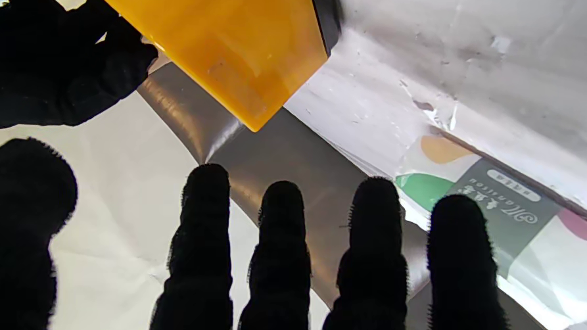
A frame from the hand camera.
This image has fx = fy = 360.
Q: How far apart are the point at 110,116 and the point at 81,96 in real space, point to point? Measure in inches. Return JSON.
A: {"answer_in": 24}
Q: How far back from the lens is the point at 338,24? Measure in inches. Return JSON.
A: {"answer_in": 8}
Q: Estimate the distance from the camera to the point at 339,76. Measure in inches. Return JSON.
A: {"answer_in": 11}
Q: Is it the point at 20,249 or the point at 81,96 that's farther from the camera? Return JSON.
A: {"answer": "point at 81,96"}
